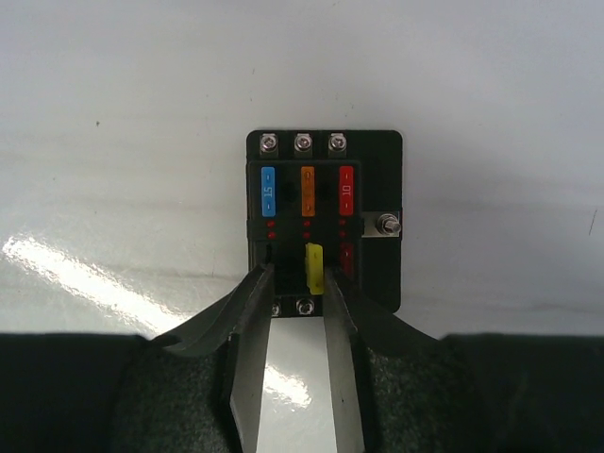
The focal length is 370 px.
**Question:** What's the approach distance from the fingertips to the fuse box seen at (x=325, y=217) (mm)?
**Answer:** Approx. 14 millimetres.

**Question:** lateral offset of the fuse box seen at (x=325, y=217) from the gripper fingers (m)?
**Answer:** Right: 0.014 metres.

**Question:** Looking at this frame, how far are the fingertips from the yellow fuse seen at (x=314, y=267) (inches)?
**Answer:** Approx. 0.5 inches.

